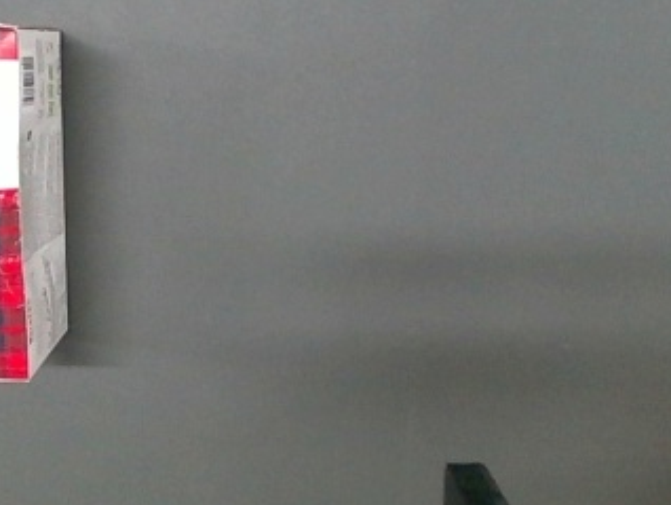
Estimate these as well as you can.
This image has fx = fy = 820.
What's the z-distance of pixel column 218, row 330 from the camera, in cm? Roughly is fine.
56

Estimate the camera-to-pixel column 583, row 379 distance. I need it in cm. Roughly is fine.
59

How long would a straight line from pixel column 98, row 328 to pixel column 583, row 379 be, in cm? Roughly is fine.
34

